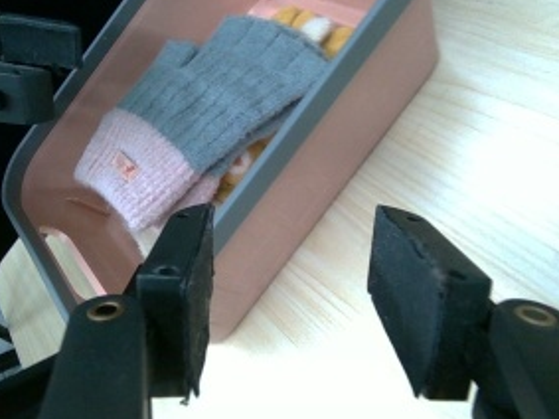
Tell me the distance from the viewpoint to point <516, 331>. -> 64 mm
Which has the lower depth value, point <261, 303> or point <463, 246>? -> point <463, 246>
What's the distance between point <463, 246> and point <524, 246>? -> 27 mm
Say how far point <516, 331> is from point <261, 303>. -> 213 mm
